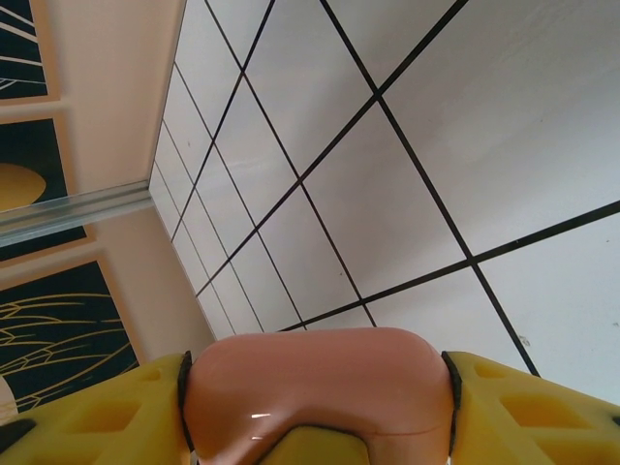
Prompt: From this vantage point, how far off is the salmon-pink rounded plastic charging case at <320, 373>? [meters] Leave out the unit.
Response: 0.075

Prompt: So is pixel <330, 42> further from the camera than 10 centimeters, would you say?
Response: Yes.

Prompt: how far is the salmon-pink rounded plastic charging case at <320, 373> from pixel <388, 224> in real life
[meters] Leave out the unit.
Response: 0.164

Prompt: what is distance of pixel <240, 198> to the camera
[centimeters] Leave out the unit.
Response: 37.7

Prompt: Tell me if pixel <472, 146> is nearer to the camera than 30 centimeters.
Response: Yes.

